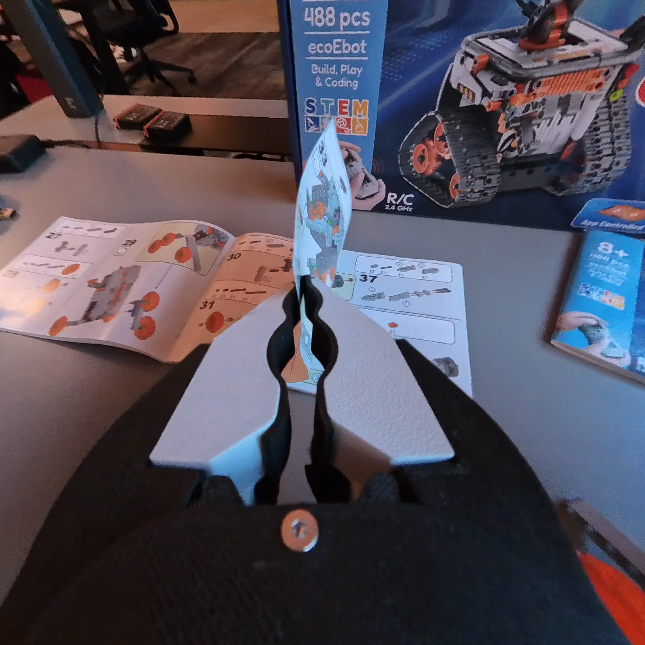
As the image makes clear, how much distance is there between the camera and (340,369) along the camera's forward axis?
3.42 inches

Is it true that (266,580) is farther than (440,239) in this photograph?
No

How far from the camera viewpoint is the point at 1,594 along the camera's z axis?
0.436 feet

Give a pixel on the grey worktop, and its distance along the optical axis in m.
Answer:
[49, 401], 0.183 m

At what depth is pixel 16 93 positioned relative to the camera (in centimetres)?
216.5

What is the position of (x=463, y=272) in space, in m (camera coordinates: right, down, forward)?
(0.104, -0.038, 0.241)

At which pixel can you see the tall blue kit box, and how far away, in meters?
(480,73), 0.191 meters

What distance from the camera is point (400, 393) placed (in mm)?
81

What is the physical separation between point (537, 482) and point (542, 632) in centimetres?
2.6

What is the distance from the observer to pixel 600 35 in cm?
16.9

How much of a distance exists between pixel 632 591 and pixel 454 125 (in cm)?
24.4

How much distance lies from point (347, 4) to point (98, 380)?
0.269m

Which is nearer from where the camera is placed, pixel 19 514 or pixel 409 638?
pixel 409 638

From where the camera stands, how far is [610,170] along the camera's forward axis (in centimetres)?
22.0

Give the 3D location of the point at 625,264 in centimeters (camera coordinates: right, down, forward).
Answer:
(21.1, -4.2, 23.4)

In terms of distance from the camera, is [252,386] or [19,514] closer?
[252,386]

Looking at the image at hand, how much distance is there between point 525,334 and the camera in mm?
208

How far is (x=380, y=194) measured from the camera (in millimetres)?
270

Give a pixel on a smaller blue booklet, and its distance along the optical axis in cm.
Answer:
(623, 307), 21.4 cm

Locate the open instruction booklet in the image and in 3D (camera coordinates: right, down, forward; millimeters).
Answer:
(98, 278), at (-176, -35, 238)

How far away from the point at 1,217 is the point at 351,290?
353 millimetres
